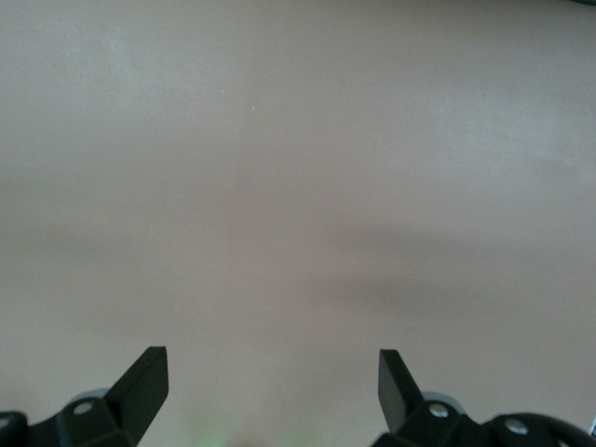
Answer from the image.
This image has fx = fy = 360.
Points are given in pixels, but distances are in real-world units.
The straight-line distance between the spot at pixel (77, 190) and the spot at pixel (384, 405) is 56.7 cm.
In this image, the depth of the spot at pixel (235, 223) is roughly 57.3 cm.
Checking the spot at pixel (384, 405) against the spot at pixel (416, 285), the farther from the camera turns out to be the spot at pixel (416, 285).
The range from the camera to the spot at pixel (77, 190) is 54.7 cm.
The z-distance from the camera to the spot at pixel (406, 84) is 53.7 cm.
Along the camera's viewing axis, the spot at pixel (196, 246) is 57.8 cm out.
Taking depth into account, the spot at pixel (253, 165) and the spot at pixel (416, 285) are 33.8 cm apart.
The spot at pixel (253, 165) is at a depth of 55.3 cm.
